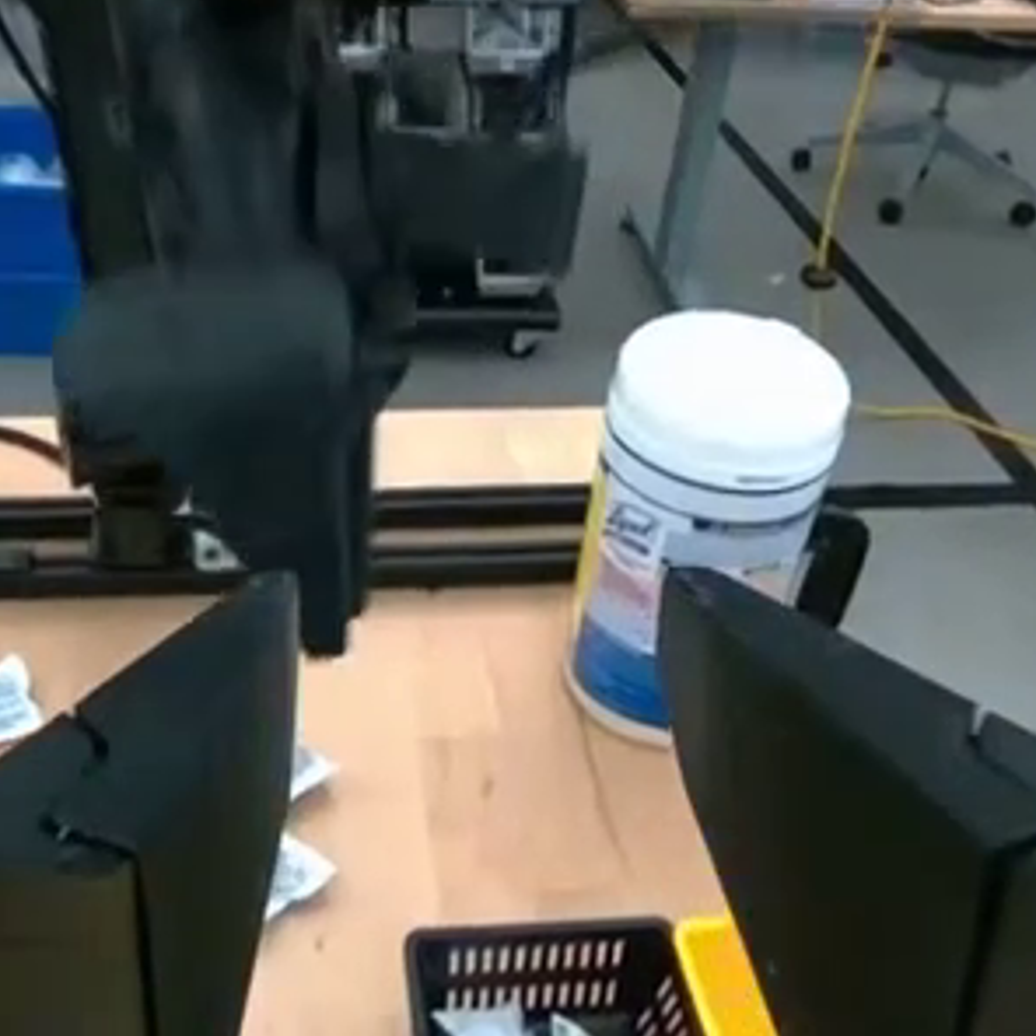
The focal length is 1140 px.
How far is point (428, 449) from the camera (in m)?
0.814
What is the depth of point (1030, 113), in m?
3.976
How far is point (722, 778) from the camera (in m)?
0.090
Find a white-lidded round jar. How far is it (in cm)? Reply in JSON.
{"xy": [719, 516], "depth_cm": 51.9}
